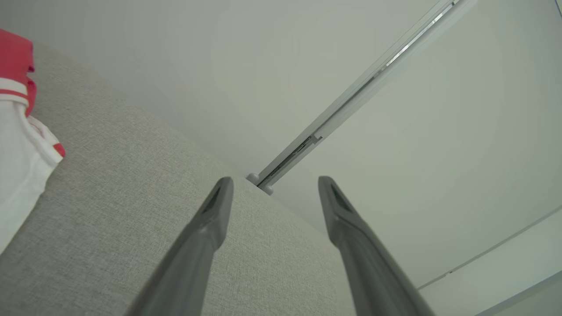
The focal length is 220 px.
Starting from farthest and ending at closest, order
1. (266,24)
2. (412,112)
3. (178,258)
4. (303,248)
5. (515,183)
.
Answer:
1. (515,183)
2. (412,112)
3. (266,24)
4. (303,248)
5. (178,258)

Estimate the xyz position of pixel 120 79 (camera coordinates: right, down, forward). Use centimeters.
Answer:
(-47.8, -25.5, 60.4)

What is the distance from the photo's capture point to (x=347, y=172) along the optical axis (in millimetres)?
798

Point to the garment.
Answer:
(17,145)

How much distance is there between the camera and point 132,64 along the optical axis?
58.9cm

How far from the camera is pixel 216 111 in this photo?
0.67 meters

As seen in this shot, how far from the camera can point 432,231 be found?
955mm

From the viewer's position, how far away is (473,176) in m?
0.83

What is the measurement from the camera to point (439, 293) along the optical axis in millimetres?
1098

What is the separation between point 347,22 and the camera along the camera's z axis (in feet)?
1.90

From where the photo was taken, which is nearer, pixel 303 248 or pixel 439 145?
pixel 303 248

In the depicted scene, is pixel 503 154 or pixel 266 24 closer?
pixel 266 24

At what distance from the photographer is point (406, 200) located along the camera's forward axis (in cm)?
86.7

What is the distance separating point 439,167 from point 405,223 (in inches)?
11.11

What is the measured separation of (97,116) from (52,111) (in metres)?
0.05

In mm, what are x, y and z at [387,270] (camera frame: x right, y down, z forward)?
(30, 30, 60)

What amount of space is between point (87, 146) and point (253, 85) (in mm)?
492

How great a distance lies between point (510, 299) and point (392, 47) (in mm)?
1248
